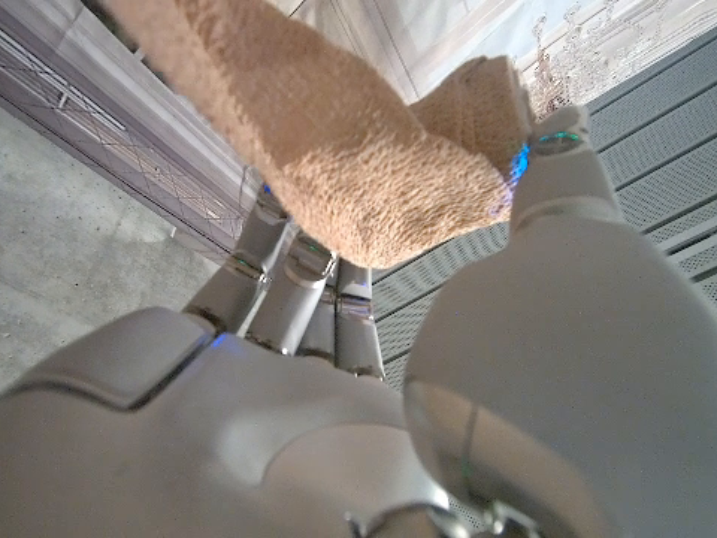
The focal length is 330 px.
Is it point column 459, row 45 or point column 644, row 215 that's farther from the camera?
point column 644, row 215
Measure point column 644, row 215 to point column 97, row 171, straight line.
160.2 cm
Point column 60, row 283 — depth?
53.4 cm
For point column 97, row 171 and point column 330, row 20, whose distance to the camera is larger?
point column 97, row 171
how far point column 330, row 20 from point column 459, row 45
19.3 cm
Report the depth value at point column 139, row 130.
56.0 cm
